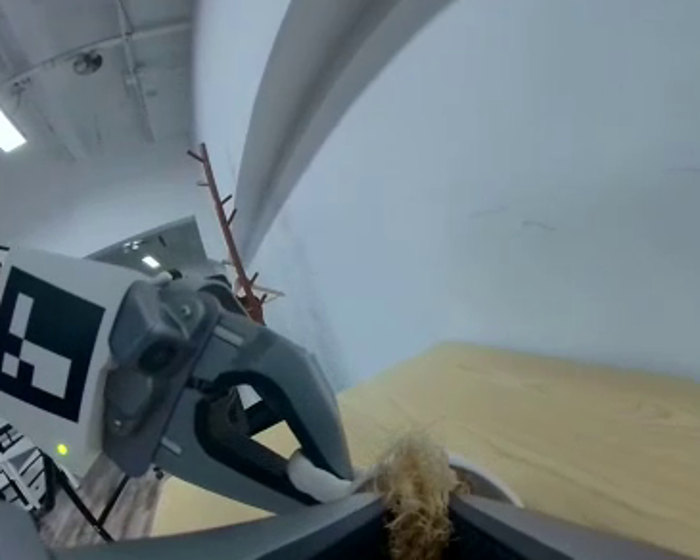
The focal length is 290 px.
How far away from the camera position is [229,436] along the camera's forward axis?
0.479 feet

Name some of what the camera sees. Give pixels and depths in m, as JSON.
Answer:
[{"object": "tan fibre scrubber", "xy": [420, 493], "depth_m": 0.075}]

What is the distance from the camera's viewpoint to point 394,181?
615 mm

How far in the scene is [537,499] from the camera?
0.155 meters

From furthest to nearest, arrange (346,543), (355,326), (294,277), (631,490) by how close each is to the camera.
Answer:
(294,277)
(355,326)
(631,490)
(346,543)

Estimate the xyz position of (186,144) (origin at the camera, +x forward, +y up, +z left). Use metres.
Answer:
(3.221, 1.572, 1.873)

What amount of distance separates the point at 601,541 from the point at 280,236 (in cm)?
156.8

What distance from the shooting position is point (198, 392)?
0.137 m

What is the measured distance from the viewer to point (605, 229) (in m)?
0.268

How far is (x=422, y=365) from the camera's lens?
1.682ft

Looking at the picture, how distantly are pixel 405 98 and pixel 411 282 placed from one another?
1.248 ft

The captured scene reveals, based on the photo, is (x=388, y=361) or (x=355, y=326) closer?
(x=388, y=361)

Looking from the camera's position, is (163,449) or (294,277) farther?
(294,277)

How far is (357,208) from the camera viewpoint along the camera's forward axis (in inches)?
30.74

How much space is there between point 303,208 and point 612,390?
1079 millimetres

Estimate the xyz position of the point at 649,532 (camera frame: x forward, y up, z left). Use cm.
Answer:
(7.8, -16.3, -19.6)

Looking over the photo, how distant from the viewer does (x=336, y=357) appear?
4.625ft

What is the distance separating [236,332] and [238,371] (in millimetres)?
19
